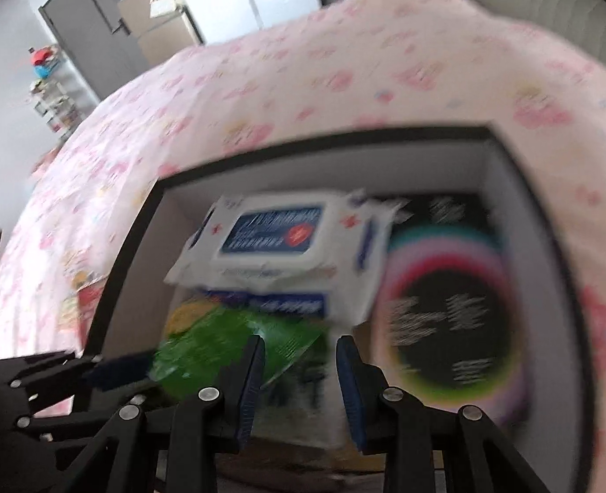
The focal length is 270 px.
The surface at x=331, y=97 is how far from the camera? 38 centimetres
What distance separates the surface at x=369, y=372 from the camera? 9 centimetres
Estimate the camera's range to the surface at x=162, y=261. 23 centimetres
Which has the larger depth value, the surface at x=90, y=131 or the surface at x=232, y=182? The surface at x=90, y=131
camera to the surface at x=97, y=187 distance pls 46 centimetres
What is the depth value of the surface at x=424, y=202? 20 centimetres
